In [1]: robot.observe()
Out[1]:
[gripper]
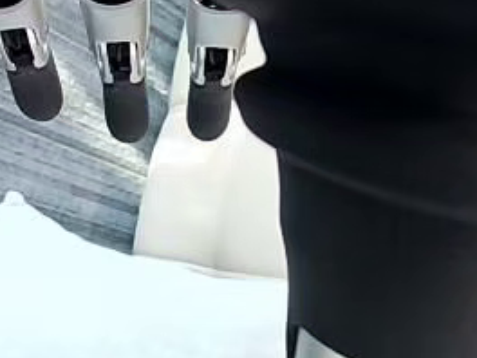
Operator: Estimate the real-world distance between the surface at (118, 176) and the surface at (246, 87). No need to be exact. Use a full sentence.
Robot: The distance of the surface at (118, 176) from the surface at (246, 87) is about 27 inches.
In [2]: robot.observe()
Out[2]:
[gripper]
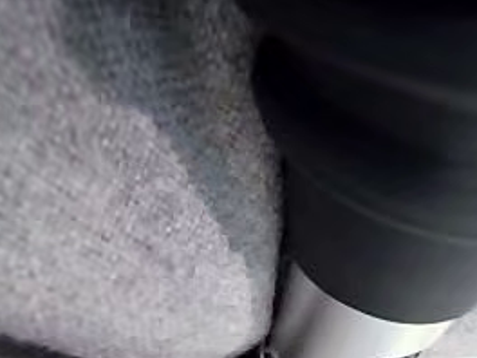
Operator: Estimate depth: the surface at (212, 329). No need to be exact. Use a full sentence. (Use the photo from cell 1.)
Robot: Seen from the camera, the surface at (212, 329) lies at a depth of 16 inches.
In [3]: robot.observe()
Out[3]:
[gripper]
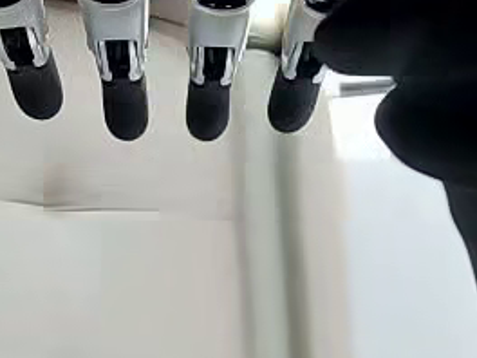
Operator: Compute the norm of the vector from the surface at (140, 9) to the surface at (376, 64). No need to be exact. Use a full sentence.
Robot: The estimated distance from the surface at (376, 64) to the surface at (140, 9) is 4 inches.
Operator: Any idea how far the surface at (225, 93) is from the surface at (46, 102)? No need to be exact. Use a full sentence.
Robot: The real-world distance between the surface at (225, 93) and the surface at (46, 102) is approximately 2 inches.
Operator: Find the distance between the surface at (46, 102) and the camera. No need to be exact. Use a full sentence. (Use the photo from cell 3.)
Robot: The surface at (46, 102) is at a depth of 7 inches.
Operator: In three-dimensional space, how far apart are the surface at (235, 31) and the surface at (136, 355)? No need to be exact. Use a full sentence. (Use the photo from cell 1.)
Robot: Measured point to point, the surface at (235, 31) and the surface at (136, 355) are 13 inches apart.
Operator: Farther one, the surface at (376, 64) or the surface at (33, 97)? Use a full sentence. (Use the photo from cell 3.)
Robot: In terms of distance to the camera, between the surface at (376, 64) and the surface at (33, 97) the larger belongs to the surface at (33, 97).
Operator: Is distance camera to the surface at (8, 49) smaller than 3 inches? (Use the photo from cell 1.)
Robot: no
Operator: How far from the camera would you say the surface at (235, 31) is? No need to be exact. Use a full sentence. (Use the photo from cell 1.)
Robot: The range from the camera to the surface at (235, 31) is 6 inches.
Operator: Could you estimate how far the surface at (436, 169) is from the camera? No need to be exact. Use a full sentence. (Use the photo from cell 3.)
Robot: The camera is separated from the surface at (436, 169) by 3 inches.
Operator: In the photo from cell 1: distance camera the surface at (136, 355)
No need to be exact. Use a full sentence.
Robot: The surface at (136, 355) has a depth from the camera of 16 inches.
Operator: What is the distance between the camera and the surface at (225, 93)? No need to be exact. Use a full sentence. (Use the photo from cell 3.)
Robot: Looking through the camera, the surface at (225, 93) is about 7 inches away.
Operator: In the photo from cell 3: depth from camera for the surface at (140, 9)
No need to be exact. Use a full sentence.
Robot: By my estimate, the surface at (140, 9) is 6 inches from the camera.
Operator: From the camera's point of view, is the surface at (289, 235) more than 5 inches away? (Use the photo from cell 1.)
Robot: no
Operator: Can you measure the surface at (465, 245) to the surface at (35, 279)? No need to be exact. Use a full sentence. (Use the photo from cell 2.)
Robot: From the surface at (465, 245) to the surface at (35, 279) it is 2 inches.
